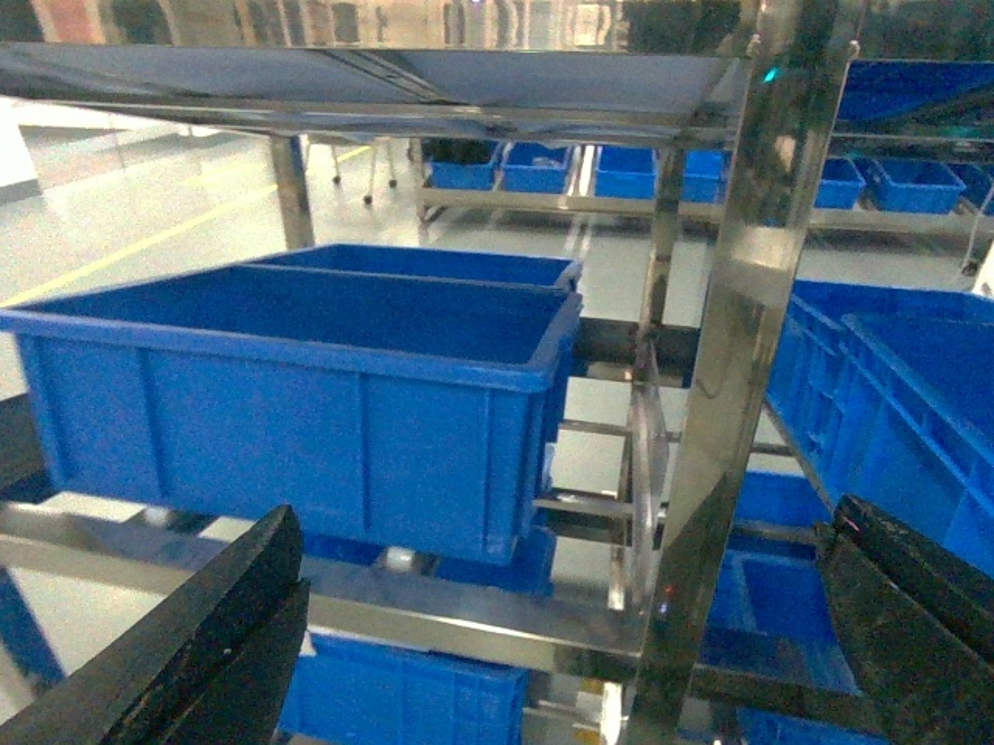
> The blue tray at <378, 402> - right of the hand or not? Write 1 for yes and 0 for no.
0
> Could you work out how far sideways the hand must move to line up with the grey metal post at <802, 47>? Tell me briefly.
Best guess: 10.6 centimeters to the right.
> What's the z-distance of the grey metal post at <802, 47> from the camera? Tell me briefly.
Roughly 24.5 centimeters.
